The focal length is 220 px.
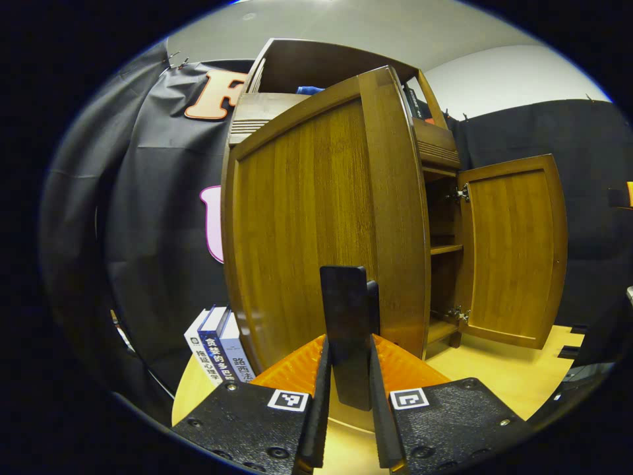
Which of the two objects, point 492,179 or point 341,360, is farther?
point 492,179

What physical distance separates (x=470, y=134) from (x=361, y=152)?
1143 millimetres

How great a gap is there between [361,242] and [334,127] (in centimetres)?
10.6

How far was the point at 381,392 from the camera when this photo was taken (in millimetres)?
58

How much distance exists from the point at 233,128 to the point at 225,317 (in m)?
0.40

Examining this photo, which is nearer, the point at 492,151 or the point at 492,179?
the point at 492,179

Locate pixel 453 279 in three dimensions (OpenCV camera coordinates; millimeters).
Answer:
(373, 132, 481)

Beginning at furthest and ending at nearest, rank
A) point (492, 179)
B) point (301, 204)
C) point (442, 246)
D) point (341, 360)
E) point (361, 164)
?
1. point (442, 246)
2. point (492, 179)
3. point (301, 204)
4. point (361, 164)
5. point (341, 360)

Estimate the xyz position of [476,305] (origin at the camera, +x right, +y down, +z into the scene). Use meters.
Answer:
(0.408, 0.202, 0.404)

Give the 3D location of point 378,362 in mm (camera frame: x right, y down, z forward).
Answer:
(29, 71, 85)

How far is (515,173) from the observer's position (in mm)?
282

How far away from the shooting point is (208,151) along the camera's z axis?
0.58 metres

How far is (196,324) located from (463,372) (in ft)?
2.06

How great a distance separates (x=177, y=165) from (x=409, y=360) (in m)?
0.72

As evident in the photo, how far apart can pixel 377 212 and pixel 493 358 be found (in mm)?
624

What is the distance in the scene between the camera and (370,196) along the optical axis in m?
0.13

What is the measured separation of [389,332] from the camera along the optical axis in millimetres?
118

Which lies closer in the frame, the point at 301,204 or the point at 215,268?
the point at 301,204

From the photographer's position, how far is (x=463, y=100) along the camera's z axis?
82.2cm

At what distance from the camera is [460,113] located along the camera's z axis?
87.5 centimetres

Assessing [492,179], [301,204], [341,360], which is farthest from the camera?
[492,179]

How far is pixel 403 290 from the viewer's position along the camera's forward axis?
113 mm

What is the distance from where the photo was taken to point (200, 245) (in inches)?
23.02
